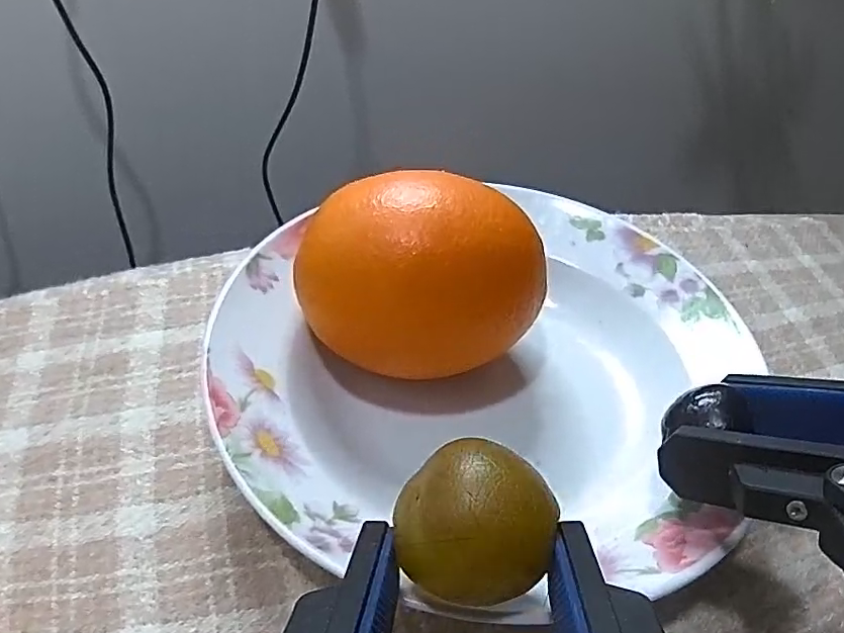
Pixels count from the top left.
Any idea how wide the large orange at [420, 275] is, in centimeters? About 7.5 cm.
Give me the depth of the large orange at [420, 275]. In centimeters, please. About 16.5 cm.
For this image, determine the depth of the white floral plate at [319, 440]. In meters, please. About 0.171 m.
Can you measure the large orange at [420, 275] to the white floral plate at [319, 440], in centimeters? About 5.4 cm.
